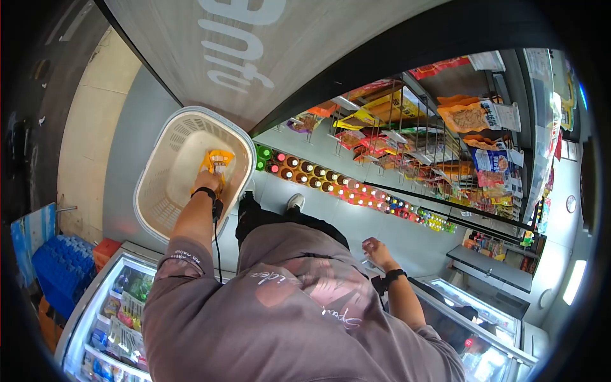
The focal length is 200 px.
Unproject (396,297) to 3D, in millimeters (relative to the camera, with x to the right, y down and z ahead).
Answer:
(265, 300, 419)

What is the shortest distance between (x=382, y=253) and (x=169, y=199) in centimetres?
84.3

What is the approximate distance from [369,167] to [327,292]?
134.7 cm

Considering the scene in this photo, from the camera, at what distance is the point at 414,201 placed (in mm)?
1893

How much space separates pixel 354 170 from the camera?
1446 mm

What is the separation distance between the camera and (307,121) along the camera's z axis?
43.10 inches

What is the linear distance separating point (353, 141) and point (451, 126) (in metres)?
0.80

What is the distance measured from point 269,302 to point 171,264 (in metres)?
0.15

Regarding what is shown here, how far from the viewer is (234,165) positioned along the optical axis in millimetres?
754

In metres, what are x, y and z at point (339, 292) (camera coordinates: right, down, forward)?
(0.068, 0.176, 0.286)

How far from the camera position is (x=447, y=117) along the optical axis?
1.599 ft

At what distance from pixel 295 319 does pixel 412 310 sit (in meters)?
0.38

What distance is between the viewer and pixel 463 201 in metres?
1.40

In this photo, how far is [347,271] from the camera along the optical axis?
350 mm

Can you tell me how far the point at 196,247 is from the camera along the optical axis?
11.20 inches

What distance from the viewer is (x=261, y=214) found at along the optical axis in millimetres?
863

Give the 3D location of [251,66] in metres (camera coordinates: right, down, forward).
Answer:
(-0.061, -0.155, 0.214)
